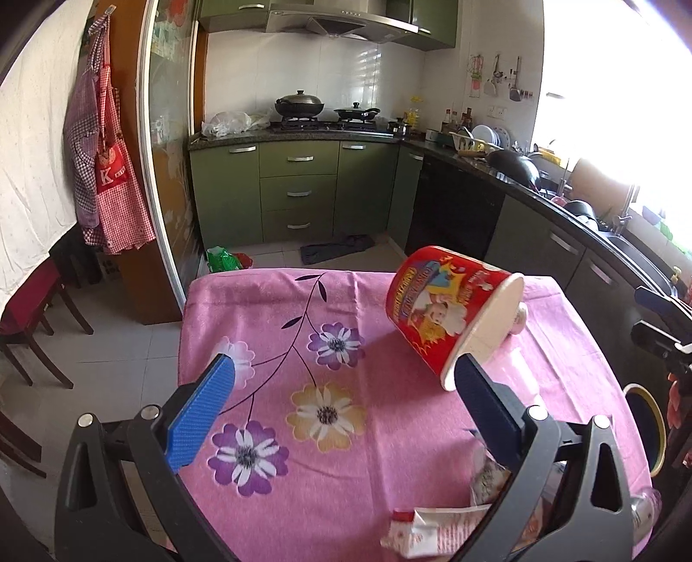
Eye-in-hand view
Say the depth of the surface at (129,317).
113.9 cm

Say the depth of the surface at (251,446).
19.0 cm

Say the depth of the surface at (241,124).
136.7 cm

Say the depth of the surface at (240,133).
131.1 cm

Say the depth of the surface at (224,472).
16.6 cm

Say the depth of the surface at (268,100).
148.1 cm

